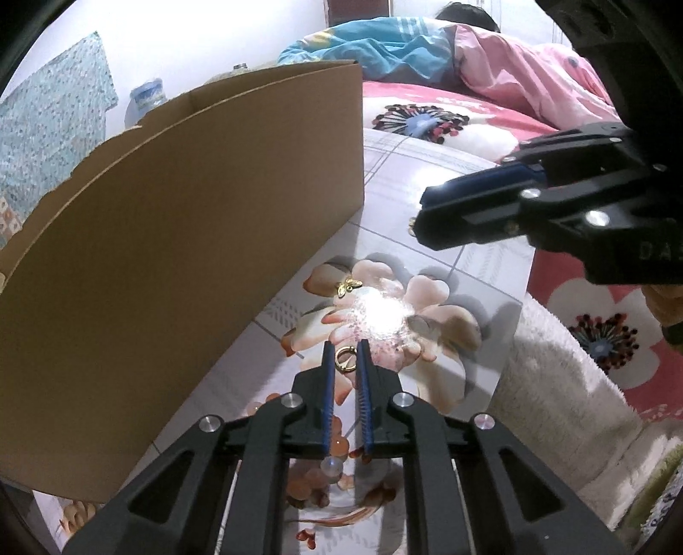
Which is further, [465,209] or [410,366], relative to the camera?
[410,366]

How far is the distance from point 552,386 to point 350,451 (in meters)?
0.135

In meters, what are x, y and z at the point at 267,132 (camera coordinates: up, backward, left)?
(0.063, -0.090, 0.030)

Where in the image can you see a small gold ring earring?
(343,357)

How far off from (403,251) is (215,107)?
13.9 cm

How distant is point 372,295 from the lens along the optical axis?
0.150 m

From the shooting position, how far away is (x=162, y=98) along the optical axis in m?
1.109

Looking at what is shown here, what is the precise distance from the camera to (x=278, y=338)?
138 millimetres

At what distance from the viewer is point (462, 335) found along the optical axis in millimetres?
130

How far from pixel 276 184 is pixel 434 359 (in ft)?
0.375

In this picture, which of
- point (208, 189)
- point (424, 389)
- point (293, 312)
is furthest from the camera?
point (293, 312)

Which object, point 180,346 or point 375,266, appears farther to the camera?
point 375,266

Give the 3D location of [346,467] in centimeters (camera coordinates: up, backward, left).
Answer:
(-7.9, -9.6, -0.2)

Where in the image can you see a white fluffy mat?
(567, 384)

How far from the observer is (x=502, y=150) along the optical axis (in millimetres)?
220

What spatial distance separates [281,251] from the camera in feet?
0.458

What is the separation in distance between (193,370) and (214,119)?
0.114 meters

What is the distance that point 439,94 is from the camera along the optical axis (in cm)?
38.0

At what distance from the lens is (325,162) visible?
135 millimetres
